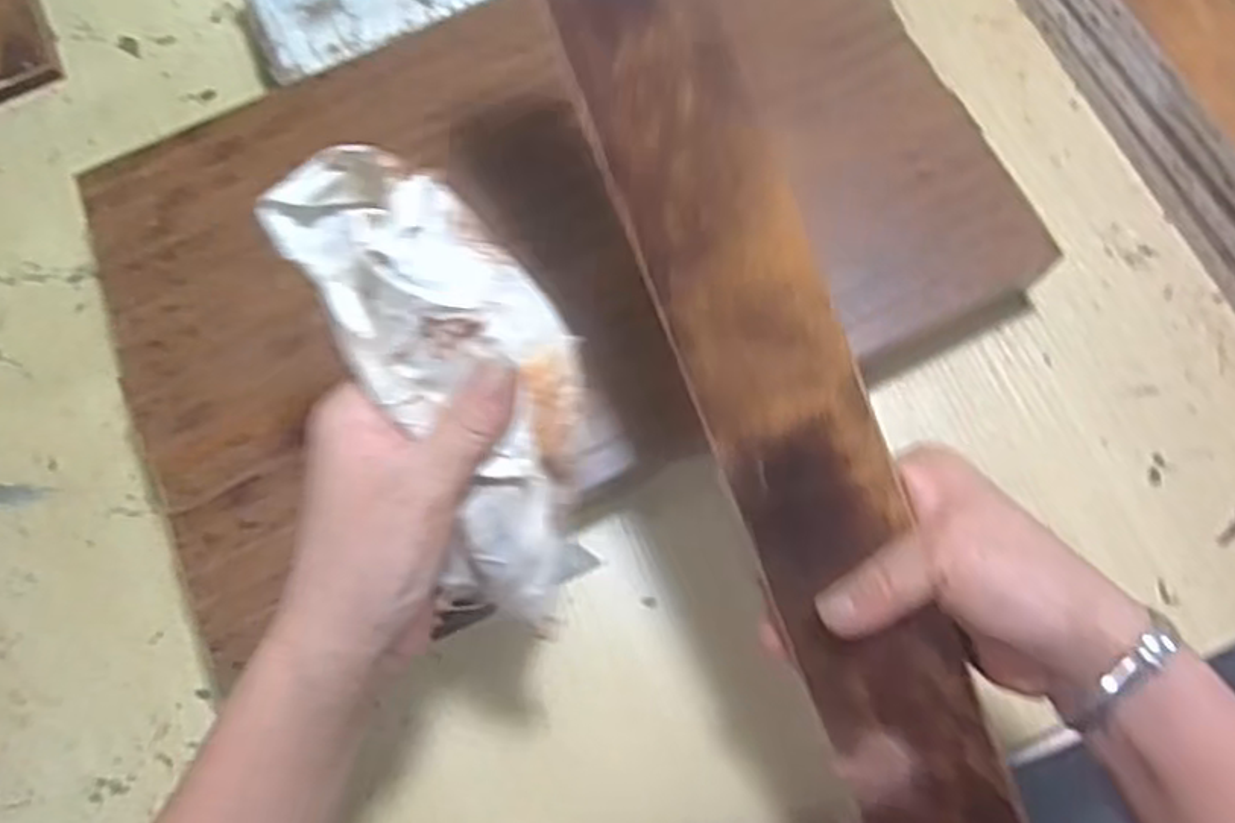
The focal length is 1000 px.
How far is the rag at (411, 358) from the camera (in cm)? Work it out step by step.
Edges: (323, 150), (547, 626)
Physical span ≈ 19.8 cm
Span in pixels = √((547 - 323)² + (626 - 150)²) = 526 px
Distance from the camera = focal length × physical span / span in pixels = 1000 × 19.8 / 526 = 37.6 cm
